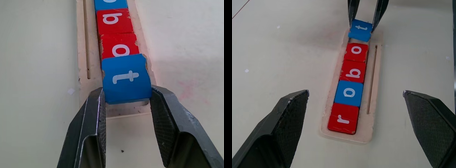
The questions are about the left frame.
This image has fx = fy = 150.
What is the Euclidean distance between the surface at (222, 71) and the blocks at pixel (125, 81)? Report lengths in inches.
~3.6 inches.
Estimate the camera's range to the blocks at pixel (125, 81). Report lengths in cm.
~9.5 centimeters.
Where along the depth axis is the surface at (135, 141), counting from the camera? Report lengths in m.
~0.102 meters.
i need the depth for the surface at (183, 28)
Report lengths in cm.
~14.5 centimeters.
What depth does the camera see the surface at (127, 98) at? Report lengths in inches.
~3.6 inches.
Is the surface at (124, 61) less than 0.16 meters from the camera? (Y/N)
Y.
